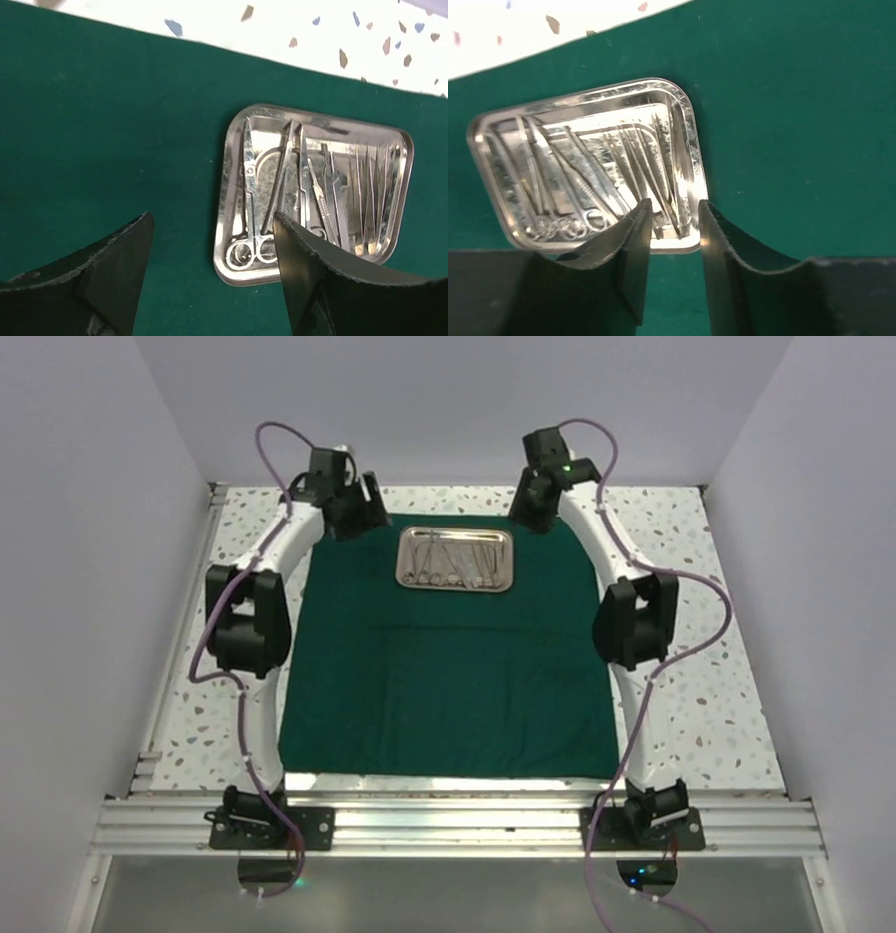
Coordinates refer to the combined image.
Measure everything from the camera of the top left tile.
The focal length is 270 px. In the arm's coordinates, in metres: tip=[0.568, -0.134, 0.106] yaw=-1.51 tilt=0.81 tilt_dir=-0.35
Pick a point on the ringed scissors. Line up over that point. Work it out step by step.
Ringed scissors: pixel (251, 210)
Going straight down, the gripper lands at: (178, 189)
Offset right in the image ≈ 0.067 m
Offset up in the image ≈ -0.024 m
Image right, in the arm's axes = (cos(yaw), sin(yaw)) = (cos(-1.51), sin(-1.51)) = (0.061, -0.998)
Image up, in the arm's axes = (-sin(yaw), cos(yaw)) = (0.998, 0.061)
Move = offset right * image right + offset up * image up = 0.067 * (0.061, -0.998) + (-0.024) * (0.998, 0.061) = (-0.020, -0.068) m
Target = tip + move = (0.568, -0.134) + (-0.020, -0.068) = (0.548, -0.202) m
Length of the move = sqrt((-0.020)^2 + (-0.068)^2) = 0.071 m
Already lined up (within 0.02 m)? 0.071 >= 0.02, so no
